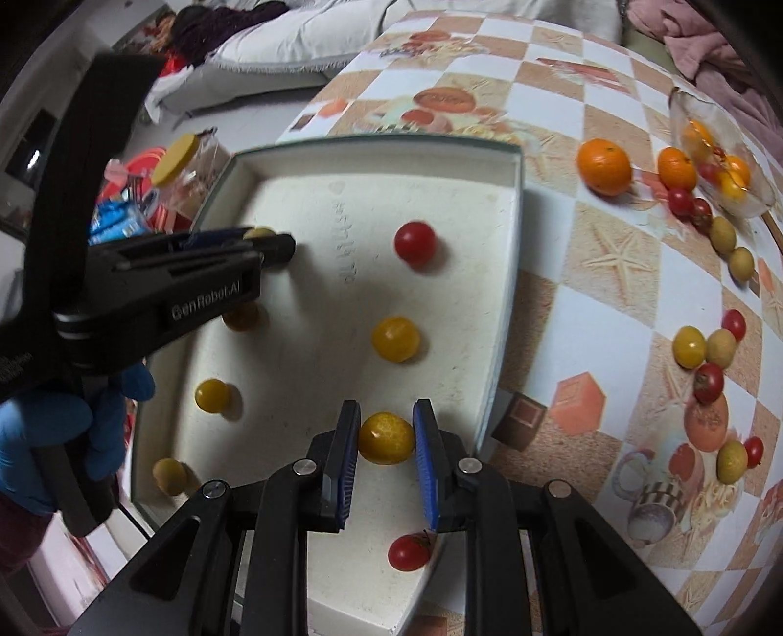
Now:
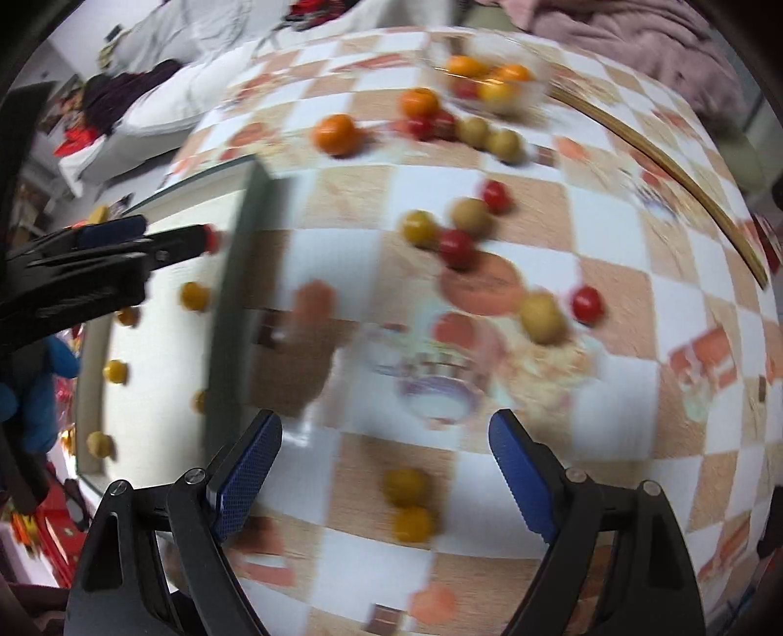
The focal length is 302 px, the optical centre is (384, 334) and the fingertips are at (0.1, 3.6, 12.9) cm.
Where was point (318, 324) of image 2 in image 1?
[581, 434]
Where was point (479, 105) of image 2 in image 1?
[715, 194]
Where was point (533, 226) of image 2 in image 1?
[743, 363]
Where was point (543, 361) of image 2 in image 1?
[715, 495]
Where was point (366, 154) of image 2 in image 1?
[628, 207]
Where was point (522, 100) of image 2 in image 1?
[747, 208]
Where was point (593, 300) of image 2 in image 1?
[758, 449]
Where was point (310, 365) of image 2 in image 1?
[560, 480]
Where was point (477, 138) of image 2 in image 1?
[727, 247]
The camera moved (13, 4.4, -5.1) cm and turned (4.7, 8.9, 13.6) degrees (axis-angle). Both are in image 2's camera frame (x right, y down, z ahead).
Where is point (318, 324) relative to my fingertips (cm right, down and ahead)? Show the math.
Match in image 1: (581, 434)
Lens distortion: too large to triangulate
Estimated depth ≈ 18.2 cm
Right of the camera = (x - centre x) * depth / focal length = (318 - 384) * 18.2 / 302 = -4.0 cm
Down from the camera = (y - centre y) * depth / focal length = (324 - 334) * 18.2 / 302 = -0.6 cm
Offset = (right, down, depth) - fingertips = (-4.0, -0.6, 18.2) - (0.1, 3.6, 12.9) = (-4.1, -4.2, 5.3) cm
Would closing now pinch that exact spot? no
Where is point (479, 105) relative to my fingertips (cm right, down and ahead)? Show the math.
Match in image 1: (715, 194)
Lens distortion: too large to triangulate
Estimated depth ≈ 19.4 cm
Right of the camera ≈ 8.2 cm
Down from the camera ≈ -19.7 cm
Offset = (right, down, depth) - fingertips = (8.2, -19.7, 19.4) - (0.1, 3.6, 12.9) = (8.1, -23.3, 6.5) cm
Would closing now pinch that exact spot? no
